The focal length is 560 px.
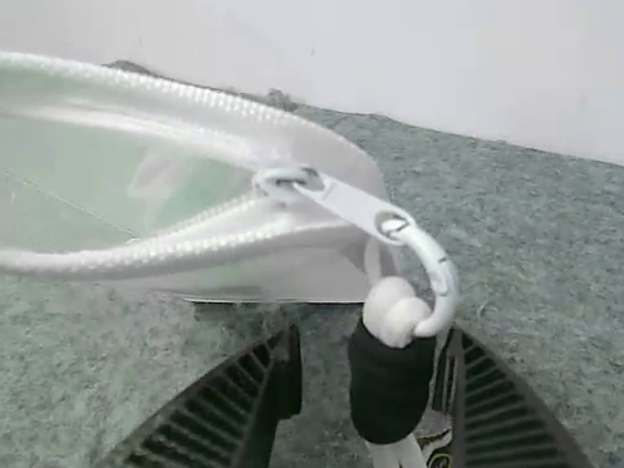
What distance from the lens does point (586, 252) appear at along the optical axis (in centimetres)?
29.0

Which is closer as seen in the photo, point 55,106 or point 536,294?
point 55,106

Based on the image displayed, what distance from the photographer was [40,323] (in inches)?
12.41

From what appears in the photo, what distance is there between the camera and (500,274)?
287 mm

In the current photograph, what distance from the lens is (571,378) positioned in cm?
23.3

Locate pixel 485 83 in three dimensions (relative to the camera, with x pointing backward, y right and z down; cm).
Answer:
(-39.4, 12.3, -10.7)

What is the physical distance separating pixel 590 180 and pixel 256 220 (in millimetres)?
291

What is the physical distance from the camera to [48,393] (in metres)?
0.275

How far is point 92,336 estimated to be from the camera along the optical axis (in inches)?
11.80

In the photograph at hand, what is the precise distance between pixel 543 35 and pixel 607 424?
0.245m

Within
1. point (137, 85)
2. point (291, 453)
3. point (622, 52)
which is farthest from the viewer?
point (622, 52)

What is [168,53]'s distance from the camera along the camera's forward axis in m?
0.553

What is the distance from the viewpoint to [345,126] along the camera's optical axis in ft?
1.435

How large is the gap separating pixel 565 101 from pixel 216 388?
0.344 metres

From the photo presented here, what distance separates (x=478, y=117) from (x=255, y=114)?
0.329 metres

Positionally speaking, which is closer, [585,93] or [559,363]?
[559,363]

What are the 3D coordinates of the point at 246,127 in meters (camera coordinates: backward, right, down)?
(-0.121, -0.014, -0.023)

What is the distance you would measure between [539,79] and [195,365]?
0.284 metres

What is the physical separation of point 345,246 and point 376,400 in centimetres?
3.3

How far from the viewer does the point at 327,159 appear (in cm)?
12.4

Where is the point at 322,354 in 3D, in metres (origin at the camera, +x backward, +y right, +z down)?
(-0.265, 0.005, 0.056)

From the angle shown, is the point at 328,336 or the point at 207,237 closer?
the point at 207,237

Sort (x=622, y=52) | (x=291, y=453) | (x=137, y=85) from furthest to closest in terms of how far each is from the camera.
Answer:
1. (x=622, y=52)
2. (x=291, y=453)
3. (x=137, y=85)
